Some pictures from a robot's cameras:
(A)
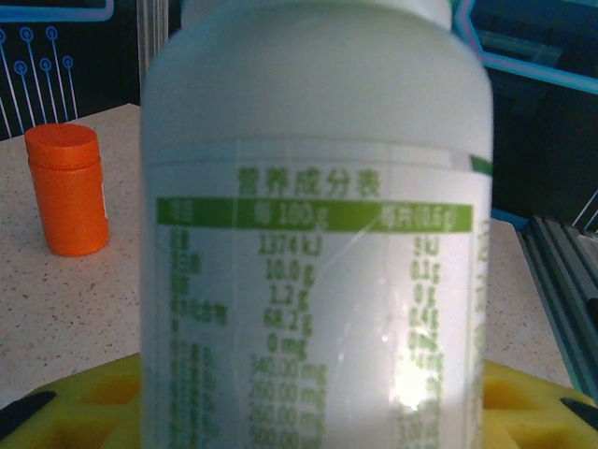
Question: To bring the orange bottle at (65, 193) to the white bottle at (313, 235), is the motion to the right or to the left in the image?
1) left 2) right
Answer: 2

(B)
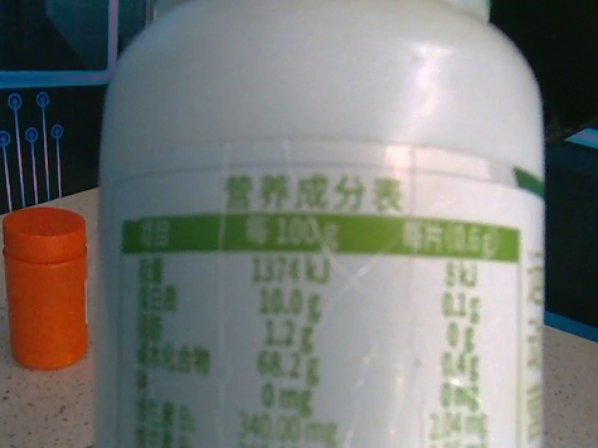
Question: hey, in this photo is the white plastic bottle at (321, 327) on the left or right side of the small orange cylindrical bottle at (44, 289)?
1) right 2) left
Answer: 1

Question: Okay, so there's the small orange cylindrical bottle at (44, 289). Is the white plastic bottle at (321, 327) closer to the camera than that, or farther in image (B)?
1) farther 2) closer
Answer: 2

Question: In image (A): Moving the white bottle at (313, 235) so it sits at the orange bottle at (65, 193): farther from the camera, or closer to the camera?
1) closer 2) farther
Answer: 2

